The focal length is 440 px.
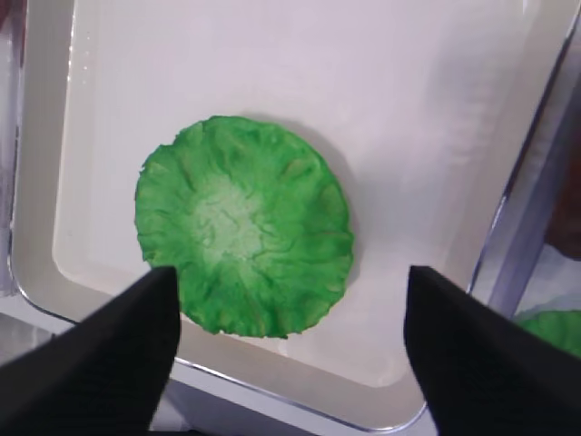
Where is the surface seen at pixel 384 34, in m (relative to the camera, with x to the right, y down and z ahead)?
(0.043, -0.080, 0.211)

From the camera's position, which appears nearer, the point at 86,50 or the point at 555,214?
the point at 555,214

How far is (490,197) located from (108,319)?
0.610 ft

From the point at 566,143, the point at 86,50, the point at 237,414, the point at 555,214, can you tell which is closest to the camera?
the point at 555,214

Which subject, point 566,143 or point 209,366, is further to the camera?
point 209,366

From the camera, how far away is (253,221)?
0.737ft

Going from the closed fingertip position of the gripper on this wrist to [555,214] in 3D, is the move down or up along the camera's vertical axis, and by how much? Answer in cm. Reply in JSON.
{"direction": "up", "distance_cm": 2.2}

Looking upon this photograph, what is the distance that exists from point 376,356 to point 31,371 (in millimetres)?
214

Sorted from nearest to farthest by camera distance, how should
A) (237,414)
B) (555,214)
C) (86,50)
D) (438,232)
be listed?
(555,214)
(438,232)
(86,50)
(237,414)

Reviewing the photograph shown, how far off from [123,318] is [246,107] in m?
0.165

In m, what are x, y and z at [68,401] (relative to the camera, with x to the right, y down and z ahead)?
(-0.032, 0.028, 0.065)

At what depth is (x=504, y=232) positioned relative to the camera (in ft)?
0.733

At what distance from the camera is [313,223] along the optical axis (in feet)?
0.721

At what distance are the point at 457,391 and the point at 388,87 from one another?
0.521ft

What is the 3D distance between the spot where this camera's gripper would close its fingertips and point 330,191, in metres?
0.100

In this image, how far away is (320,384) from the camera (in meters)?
0.257

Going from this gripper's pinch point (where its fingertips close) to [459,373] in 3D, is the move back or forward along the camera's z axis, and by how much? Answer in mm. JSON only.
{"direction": "back", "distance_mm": 34}

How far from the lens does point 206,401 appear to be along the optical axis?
1.109 feet

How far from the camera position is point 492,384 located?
75 mm

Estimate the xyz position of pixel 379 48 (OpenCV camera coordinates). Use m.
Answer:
(0.041, -0.074, 0.213)

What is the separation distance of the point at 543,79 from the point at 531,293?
0.348 ft

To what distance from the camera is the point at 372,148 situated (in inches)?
8.89

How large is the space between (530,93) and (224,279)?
0.173 m

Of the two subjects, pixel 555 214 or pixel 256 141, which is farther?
pixel 256 141

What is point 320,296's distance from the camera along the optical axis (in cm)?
22.9

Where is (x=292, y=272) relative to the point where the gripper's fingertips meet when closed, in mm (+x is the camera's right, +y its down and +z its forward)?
(0, 10, 106)

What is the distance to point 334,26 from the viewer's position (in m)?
0.215
